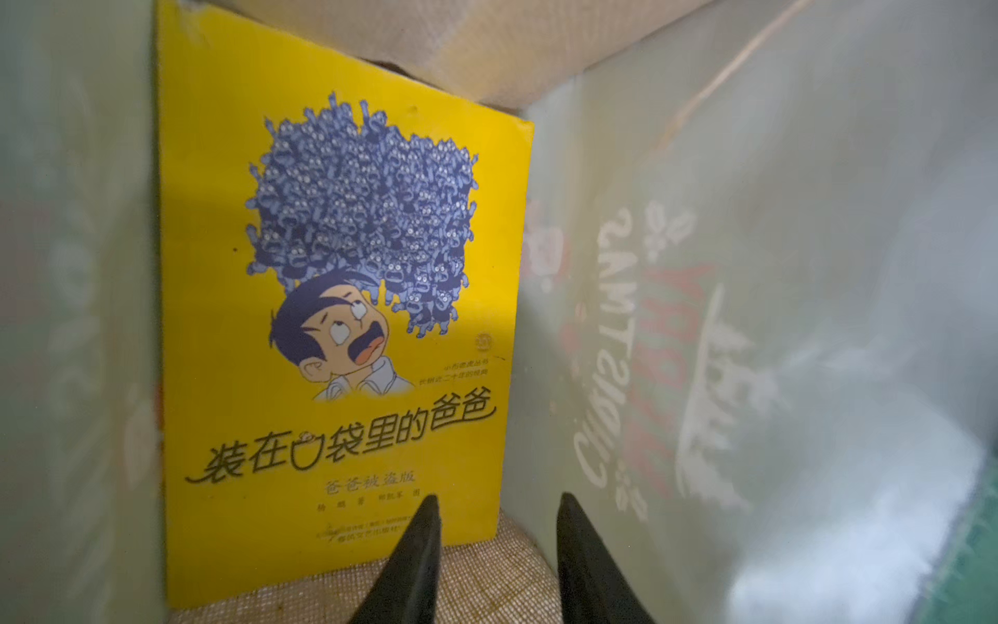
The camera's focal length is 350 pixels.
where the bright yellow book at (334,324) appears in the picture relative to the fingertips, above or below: above
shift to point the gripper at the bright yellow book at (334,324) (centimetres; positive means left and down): 7.0, -1.5
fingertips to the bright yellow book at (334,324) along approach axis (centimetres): 7.0
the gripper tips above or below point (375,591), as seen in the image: above
